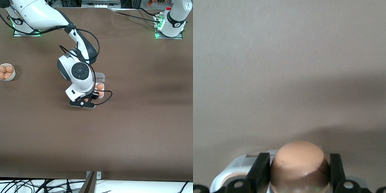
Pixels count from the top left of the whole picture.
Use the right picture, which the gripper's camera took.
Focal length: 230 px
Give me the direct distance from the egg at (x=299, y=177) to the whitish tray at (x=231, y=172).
around 10.4 cm
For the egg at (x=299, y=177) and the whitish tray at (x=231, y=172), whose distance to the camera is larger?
the whitish tray
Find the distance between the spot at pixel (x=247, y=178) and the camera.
around 13.0 cm
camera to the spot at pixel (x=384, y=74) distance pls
around 21.9 cm
